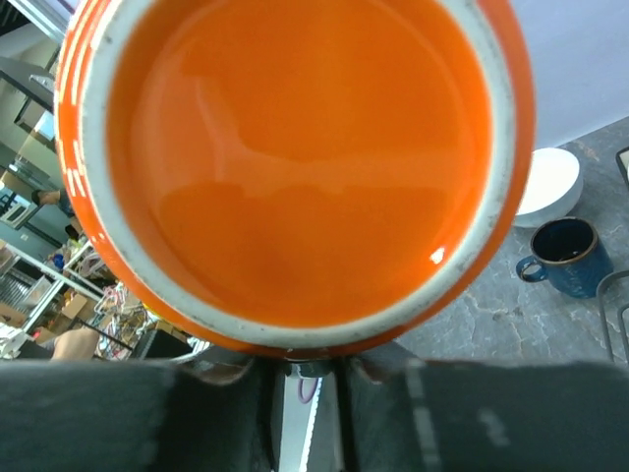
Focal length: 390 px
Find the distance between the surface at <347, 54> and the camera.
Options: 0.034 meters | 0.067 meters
0.067 meters

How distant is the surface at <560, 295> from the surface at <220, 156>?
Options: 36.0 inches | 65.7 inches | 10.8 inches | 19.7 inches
19.7 inches

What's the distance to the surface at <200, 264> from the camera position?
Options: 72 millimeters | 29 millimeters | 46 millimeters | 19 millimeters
72 millimeters

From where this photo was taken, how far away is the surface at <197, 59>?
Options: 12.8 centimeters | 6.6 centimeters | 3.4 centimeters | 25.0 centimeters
6.6 centimeters

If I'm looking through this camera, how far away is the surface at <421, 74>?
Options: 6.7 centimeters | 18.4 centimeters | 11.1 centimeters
6.7 centimeters

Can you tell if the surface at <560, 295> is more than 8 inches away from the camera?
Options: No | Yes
Yes

